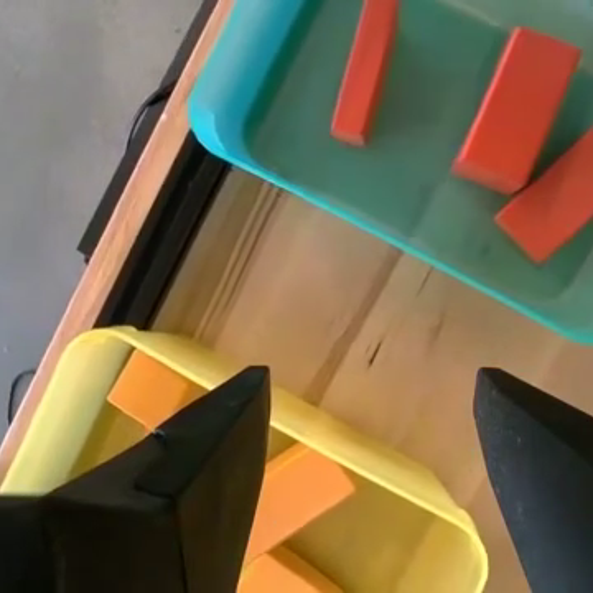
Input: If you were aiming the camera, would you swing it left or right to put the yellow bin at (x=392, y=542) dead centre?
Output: right
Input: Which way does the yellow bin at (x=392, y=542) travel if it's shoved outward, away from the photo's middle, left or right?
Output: right
